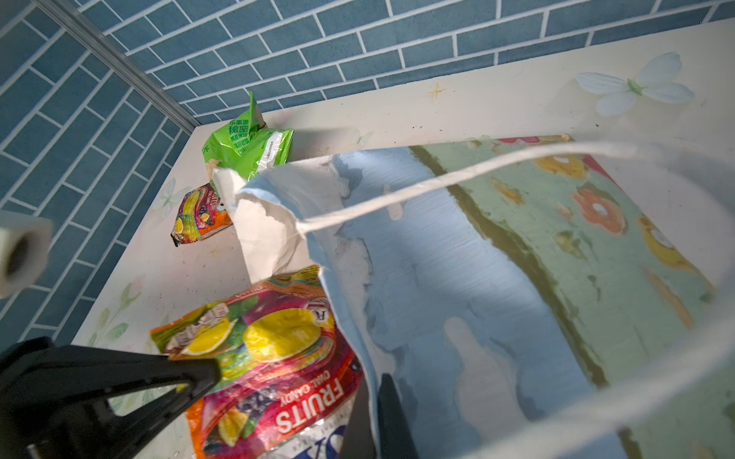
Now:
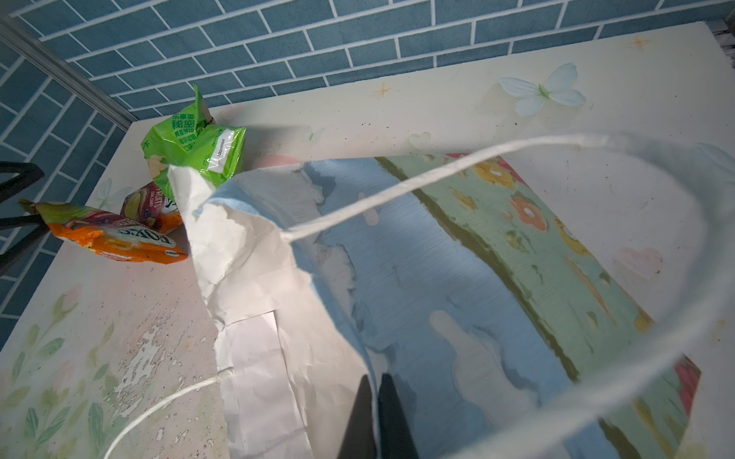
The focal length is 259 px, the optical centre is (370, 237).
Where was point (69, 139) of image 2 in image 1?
[144, 143]
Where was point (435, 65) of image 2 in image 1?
[496, 63]
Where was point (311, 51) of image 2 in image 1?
[363, 53]
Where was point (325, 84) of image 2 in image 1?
[375, 86]
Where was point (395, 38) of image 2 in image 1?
[453, 35]
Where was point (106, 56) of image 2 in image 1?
[178, 66]
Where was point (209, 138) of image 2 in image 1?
[260, 141]
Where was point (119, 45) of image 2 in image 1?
[188, 56]
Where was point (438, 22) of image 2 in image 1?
[503, 14]
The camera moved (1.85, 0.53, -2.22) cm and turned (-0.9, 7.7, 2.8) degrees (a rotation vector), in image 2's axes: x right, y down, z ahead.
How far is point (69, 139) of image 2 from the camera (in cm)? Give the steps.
In image 1: (144, 143)
Lens distortion: small
Without the rotation = (144, 143) rotated by (0.9, -7.7, -2.8) degrees = (67, 138)
Parallax in x = 67 - 69 = -2 px, too small to triangulate
Depth by eye: about 58.0 cm
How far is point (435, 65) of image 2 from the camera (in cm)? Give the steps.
In image 1: (496, 63)
Lens distortion: small, but non-square pixels can throw off triangulation
Depth by eye: about 48.2 cm
